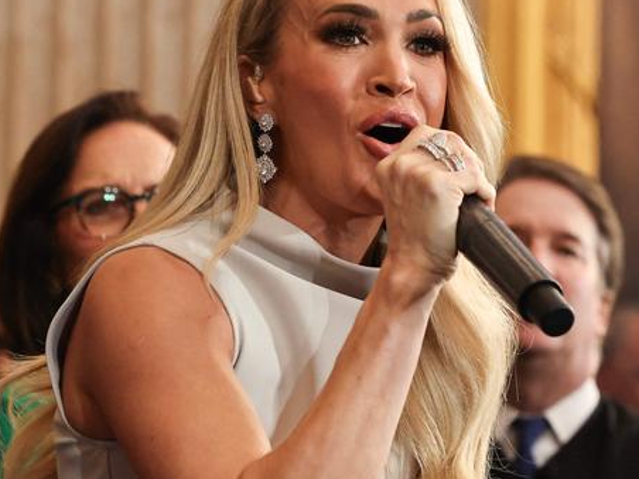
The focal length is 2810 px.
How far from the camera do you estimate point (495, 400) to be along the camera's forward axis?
4064 millimetres

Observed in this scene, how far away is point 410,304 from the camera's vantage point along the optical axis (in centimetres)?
335

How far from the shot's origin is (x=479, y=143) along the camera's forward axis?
4.07 metres

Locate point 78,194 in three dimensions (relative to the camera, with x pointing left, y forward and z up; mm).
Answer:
(460, 5358, 86)

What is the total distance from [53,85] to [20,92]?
0.13 metres

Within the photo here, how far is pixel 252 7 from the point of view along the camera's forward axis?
404cm

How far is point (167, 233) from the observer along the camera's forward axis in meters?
3.69

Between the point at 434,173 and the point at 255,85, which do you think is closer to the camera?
the point at 434,173

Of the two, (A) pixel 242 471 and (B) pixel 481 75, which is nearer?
(A) pixel 242 471

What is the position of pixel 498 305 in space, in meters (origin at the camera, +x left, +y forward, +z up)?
(-0.27, 4.16, -0.10)

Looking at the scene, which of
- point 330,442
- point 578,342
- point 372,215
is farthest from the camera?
point 578,342

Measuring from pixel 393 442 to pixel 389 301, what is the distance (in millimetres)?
606

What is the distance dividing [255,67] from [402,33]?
0.94ft

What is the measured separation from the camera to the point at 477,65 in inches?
157

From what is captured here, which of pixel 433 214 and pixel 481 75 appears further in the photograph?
pixel 481 75

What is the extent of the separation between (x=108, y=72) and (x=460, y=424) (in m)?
6.25

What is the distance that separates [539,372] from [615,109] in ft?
14.6

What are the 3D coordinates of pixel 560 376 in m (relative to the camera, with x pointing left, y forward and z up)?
(-0.56, 6.53, -0.32)

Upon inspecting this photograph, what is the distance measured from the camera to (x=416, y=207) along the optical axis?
130 inches

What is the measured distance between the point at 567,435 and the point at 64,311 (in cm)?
306

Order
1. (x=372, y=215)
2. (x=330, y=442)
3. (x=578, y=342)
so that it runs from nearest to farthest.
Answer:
(x=330, y=442)
(x=372, y=215)
(x=578, y=342)

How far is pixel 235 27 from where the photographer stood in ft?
13.3

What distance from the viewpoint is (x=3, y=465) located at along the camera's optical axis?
160 inches
